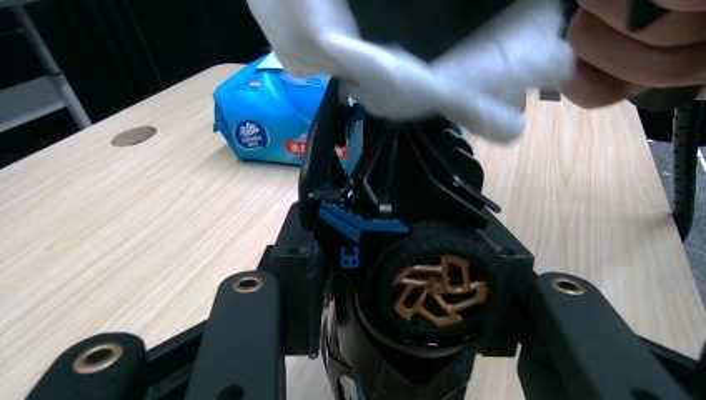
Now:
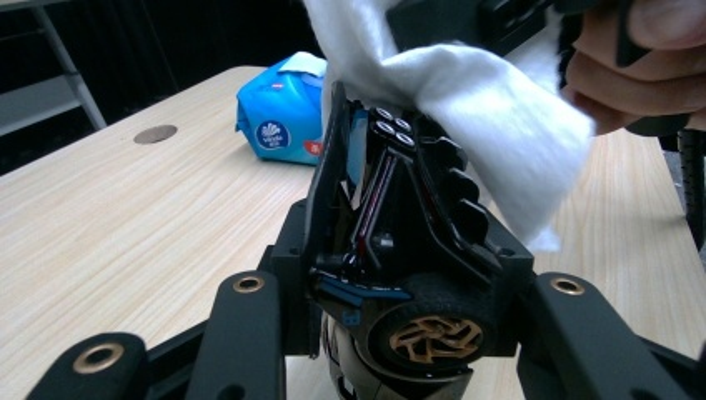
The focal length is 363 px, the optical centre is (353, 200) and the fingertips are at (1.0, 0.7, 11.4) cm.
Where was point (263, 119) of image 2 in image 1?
[241, 118]
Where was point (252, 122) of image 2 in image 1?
[229, 122]
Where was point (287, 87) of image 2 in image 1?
[264, 85]
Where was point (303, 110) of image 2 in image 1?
[282, 109]
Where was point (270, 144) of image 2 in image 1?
[249, 144]
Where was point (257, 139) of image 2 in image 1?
[235, 139]
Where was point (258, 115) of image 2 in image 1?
[236, 115]
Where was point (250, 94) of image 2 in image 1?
[227, 93]
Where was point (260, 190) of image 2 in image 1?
[240, 192]
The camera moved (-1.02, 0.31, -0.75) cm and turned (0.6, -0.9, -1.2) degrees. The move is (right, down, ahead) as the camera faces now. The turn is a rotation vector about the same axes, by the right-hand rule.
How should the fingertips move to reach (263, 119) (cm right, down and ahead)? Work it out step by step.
Same point in image 1: (241, 118)
Lens distortion: small
With the camera's turn undone = (241, 118) rotated by (-0.6, 0.9, 1.2) degrees = (249, 120)
Parallax in x = 249 − 263 = -14 px
Pixels from centre = 249 − 353 = -104 px
Depth = (focal length × move right − pixels from centre × move ahead) ÷ parallax = (363 × (-1.02) − (-104) × (-0.75)) ÷ (-14) = (-370.26 − 78) ÷ (-14) = -448.26 ÷ (-14) = 32.0 cm
Right of the camera = (x − centre x) × depth ÷ focal length = (263 − 353) × 32.0 ÷ 363 = -7.9 cm
Down from the camera = (y − centre y) × depth ÷ focal length = (119 − 200) × 32.0 ÷ 363 = -7.1 cm
Offset = (right, down, depth) − fingertips = (-7.9, -7.1, 32.0) − (1.0, 0.7, 11.4) = (-8.9, -7.8, 20.6) cm
Between the fingers? no
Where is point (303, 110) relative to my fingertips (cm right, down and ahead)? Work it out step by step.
Same point in image 1: (282, 109)
Lens distortion: small
With the camera's turn undone = (282, 109) rotated by (-0.6, 0.9, 1.2) degrees = (290, 112)
Parallax in x = 290 − 303 = -13 px
Pixels from centre = 290 − 353 = -63 px
Depth = (focal length × move right − pixels from centre × move ahead) ÷ parallax = (363 × (-1.02) − (-63) × (-0.75)) ÷ (-13) = (-370.26 − 47.25) ÷ (-13) = -417.51 ÷ (-13) = 32.1 cm
Right of the camera = (x − centre x) × depth ÷ focal length = (303 − 353) × 32.1 ÷ 363 = -4.4 cm
Down from the camera = (y − centre y) × depth ÷ focal length = (110 − 200) × 32.1 ÷ 363 = -8.0 cm
Offset = (right, down, depth) − fingertips = (-4.4, -8.0, 32.1) − (1.0, 0.7, 11.4) = (-5.4, -8.7, 20.7) cm
Between the fingers? no
